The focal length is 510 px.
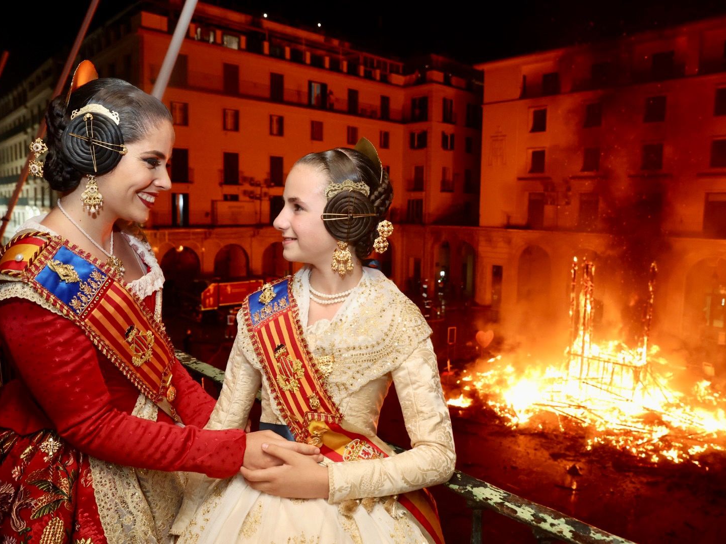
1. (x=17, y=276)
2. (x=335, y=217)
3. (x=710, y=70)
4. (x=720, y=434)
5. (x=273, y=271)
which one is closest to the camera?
(x=17, y=276)

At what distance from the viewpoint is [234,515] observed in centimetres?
216

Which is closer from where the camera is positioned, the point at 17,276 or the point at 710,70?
the point at 17,276

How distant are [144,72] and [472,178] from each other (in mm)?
23766

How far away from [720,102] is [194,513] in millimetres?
29822

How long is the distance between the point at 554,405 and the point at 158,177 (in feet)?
52.9

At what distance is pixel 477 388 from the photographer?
1731 centimetres

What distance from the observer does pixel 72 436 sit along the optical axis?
2012 millimetres

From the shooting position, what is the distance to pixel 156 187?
2412 mm

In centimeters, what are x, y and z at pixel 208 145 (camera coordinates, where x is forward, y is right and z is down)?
(2880, -861, -706)

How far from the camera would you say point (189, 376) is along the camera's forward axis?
9.62ft

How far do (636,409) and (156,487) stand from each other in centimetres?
1649

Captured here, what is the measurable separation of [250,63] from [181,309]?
14770 mm

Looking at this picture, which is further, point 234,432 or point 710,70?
point 710,70

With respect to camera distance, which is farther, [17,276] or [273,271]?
[273,271]

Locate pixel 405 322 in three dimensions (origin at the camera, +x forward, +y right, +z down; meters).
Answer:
(2.41, 0.20, 0.24)

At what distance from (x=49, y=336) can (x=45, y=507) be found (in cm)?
68

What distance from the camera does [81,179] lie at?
2.30 metres

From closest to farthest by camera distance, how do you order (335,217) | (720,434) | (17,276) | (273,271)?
(17,276) < (335,217) < (720,434) < (273,271)

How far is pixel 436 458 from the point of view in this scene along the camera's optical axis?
2170 mm

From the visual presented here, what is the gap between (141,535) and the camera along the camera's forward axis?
2285 mm

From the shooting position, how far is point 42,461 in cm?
212

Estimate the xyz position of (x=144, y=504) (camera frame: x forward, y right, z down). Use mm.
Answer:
(2332, -990, 1056)
